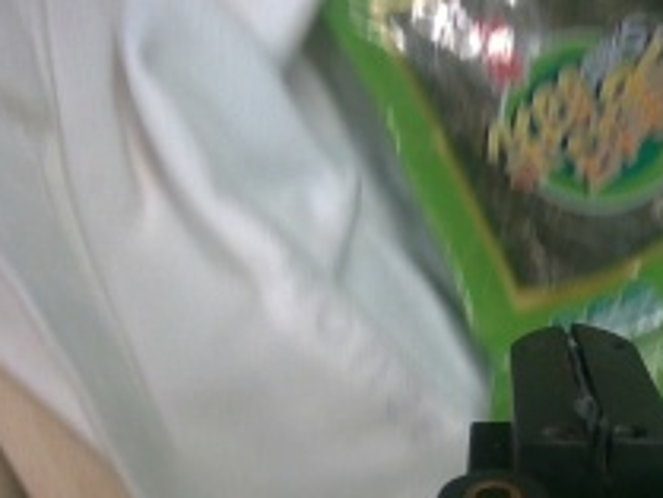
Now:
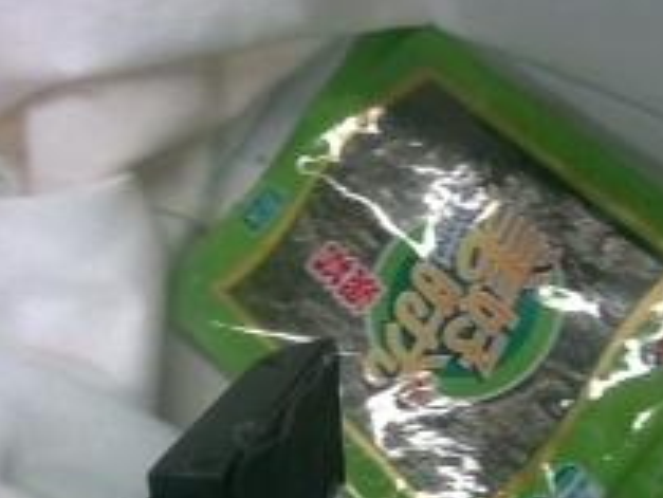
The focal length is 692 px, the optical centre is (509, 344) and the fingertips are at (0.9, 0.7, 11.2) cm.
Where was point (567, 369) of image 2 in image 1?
out of view
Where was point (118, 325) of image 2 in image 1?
out of view
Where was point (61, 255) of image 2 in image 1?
out of view
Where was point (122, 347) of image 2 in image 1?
[278, 14]
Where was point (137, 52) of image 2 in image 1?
out of view
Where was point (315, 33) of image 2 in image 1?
out of view
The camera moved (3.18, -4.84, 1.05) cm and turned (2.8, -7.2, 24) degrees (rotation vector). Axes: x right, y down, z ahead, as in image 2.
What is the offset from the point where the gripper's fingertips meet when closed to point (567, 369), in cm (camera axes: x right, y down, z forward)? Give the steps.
Match in image 1: out of view, so can't triangulate
Depth by eye ≈ 15.9 cm
Right of the camera = (x - centre x) · depth / focal length = (567 - 509) · 15.9 / 692 = 1.3 cm
Down from the camera = (y - centre y) · depth / focal length = (369 - 344) · 15.9 / 692 = 0.6 cm
From the fingertips = (right, down, depth) - fingertips = (1.3, 0.6, 15.9) - (0.9, 0.7, 11.2) = (0.4, -0.1, 4.7) cm
Between the fingers? no
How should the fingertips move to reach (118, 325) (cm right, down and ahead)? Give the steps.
Match in image 1: out of view, so can't triangulate
Depth by eye ≈ 16.6 cm
Right of the camera = (x - centre x) · depth / focal length = (118 - 509) · 16.6 / 692 = -9.4 cm
Down from the camera = (y - centre y) · depth / focal length = (325 - 344) · 16.6 / 692 = -0.5 cm
From the fingertips = (right, down, depth) - fingertips = (-9.4, -0.5, 16.6) - (0.9, 0.7, 11.2) = (-10.3, -1.2, 5.4) cm
Between the fingers? no
